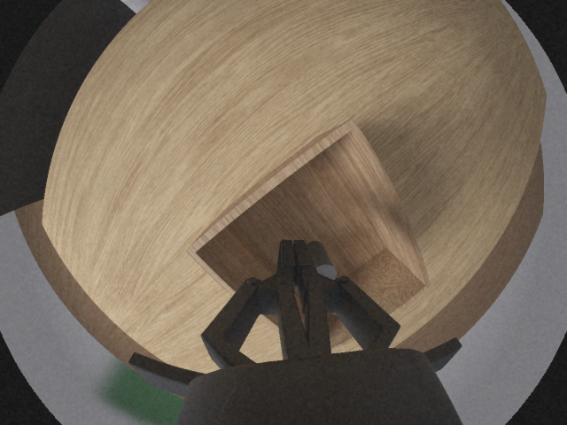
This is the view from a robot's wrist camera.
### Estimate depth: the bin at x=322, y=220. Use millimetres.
202 millimetres

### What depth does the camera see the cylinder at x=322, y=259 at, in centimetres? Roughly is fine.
17 centimetres

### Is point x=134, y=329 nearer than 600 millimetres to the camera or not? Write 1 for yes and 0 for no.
1

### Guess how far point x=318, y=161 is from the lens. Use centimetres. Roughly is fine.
19 centimetres

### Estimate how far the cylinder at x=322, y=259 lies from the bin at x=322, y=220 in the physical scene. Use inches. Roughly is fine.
2 inches

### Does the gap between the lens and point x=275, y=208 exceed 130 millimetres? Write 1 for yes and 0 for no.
1

